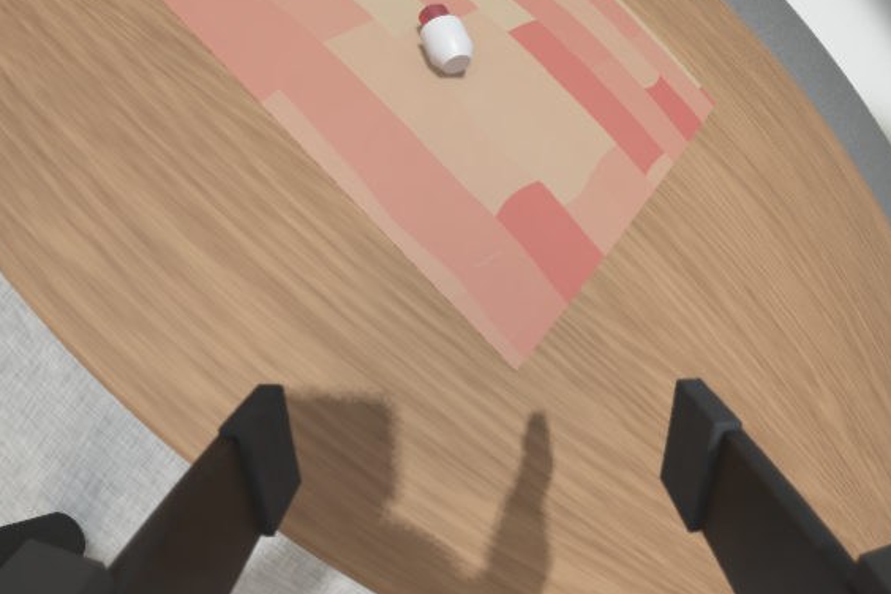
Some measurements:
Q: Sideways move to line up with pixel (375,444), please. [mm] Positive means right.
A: -34
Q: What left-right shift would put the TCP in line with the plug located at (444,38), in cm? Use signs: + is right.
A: -1.5
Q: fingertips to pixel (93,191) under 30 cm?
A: Yes
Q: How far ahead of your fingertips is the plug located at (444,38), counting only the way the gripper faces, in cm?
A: 13.2
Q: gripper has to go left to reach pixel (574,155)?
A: No
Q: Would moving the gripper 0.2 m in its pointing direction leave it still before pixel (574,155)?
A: No
